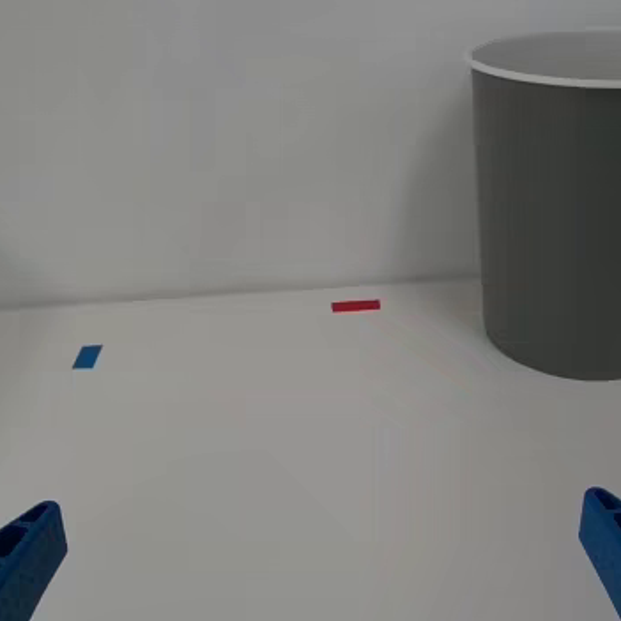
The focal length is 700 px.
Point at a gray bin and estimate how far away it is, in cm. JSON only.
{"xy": [600, 195], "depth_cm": 44.3}
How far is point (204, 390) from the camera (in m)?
0.548
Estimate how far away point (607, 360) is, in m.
0.522
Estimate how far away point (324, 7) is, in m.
0.558
